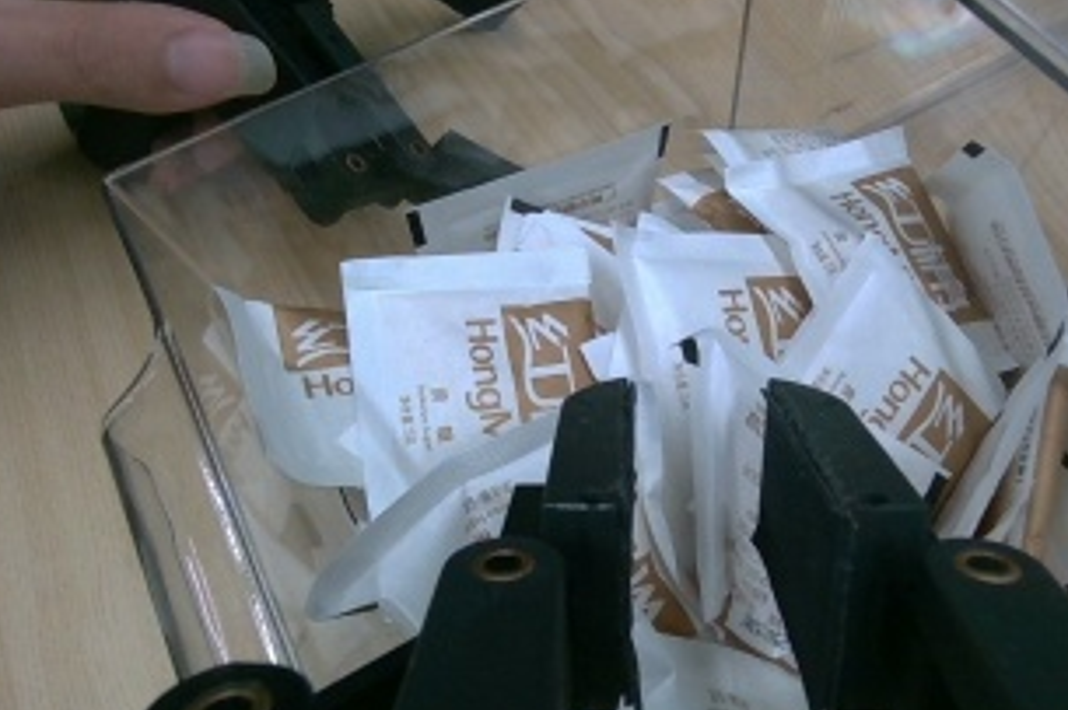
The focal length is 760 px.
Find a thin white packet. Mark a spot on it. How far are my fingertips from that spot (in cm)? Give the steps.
Where the fingertips would meet: pixel (692, 439), depth ~ 11.2 cm
Thin white packet: pixel (470, 323), depth ~ 15.1 cm
Forward = object depth - fingertip depth = 15.1 - 11.2 = 3.9 cm
Right of the fingertips ~ -4.1 cm
Down from the fingertips ~ -2.1 cm
Distance = sqrt(forward**2 + right**2 + down**2) = sqrt(3.9**2 + (-4.1)**2 + (-2.1)**2) = 6.0 cm
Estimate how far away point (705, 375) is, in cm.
13.0
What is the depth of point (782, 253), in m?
0.17
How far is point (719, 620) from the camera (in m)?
0.13
